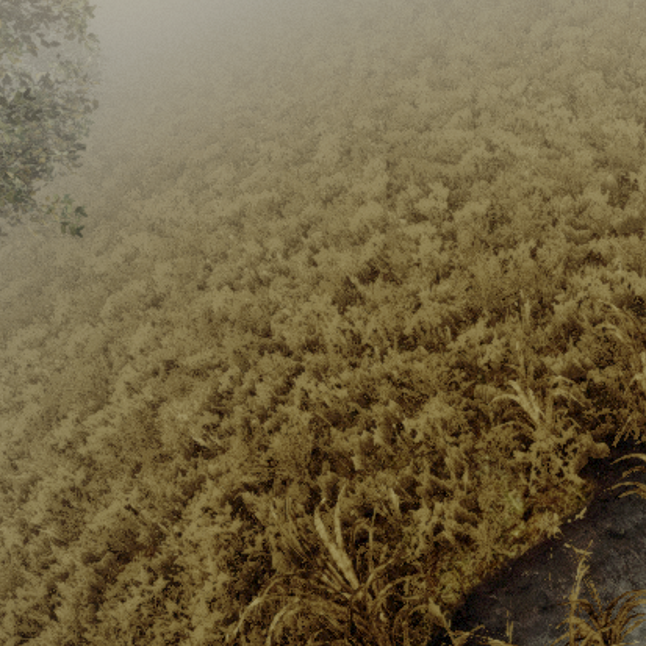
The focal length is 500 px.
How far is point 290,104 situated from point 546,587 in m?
14.3

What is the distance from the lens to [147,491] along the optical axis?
6.77m

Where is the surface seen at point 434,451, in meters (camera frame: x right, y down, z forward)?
(1.21, 1.34, 5.47)

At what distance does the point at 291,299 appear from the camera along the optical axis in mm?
7894

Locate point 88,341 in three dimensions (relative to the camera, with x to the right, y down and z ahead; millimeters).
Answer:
(-4191, 256, 9808)

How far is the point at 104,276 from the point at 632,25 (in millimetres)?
12891

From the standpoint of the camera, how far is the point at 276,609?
16.9 feet

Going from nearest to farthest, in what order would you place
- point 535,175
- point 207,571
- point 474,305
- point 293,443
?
point 207,571 < point 293,443 < point 474,305 < point 535,175

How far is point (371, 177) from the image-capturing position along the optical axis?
31.8 ft

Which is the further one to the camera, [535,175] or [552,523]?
[535,175]

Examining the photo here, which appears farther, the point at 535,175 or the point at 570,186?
the point at 535,175

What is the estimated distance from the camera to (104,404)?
8417 millimetres

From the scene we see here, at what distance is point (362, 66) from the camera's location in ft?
49.5

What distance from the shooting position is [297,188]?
33.9 ft

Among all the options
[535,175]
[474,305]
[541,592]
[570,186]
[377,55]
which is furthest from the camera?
[377,55]

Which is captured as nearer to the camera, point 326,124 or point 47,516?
point 47,516

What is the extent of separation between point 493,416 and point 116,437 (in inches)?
197

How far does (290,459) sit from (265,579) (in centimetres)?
113

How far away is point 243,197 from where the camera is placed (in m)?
11.1

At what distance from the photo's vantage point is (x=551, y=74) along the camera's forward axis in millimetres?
9460

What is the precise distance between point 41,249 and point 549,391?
13.6 metres

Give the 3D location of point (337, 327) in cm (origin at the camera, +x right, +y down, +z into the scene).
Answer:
(22, 3, 716)

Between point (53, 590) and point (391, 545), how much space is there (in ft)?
12.7
